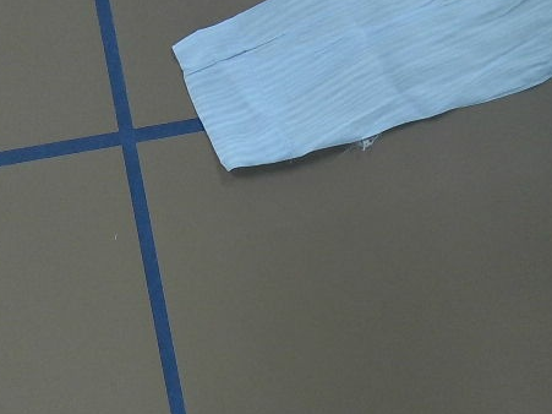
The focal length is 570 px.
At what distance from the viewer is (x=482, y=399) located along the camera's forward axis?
1.310ft

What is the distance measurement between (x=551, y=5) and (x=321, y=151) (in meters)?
0.21

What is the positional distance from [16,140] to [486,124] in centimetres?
33.3

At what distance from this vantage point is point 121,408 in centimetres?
37.2

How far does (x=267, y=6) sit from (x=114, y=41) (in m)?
0.11

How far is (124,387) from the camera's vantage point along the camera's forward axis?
1.227 feet

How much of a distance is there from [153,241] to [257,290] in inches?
3.11

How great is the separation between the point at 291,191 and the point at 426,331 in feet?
0.45

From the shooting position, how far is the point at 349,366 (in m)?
0.39

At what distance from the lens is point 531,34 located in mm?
434

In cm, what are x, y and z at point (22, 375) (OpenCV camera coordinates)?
(-16.8, 11.2, 36.8)

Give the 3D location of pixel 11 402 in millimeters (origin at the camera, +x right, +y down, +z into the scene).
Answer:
(-175, 129, 365)

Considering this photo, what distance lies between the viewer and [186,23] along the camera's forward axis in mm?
407

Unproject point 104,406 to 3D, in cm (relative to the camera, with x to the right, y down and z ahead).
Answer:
(-11.5, 13.3, 37.1)

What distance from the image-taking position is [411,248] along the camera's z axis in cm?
40.8

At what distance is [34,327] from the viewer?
372 millimetres

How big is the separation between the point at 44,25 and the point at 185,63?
100mm

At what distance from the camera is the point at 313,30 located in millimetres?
416
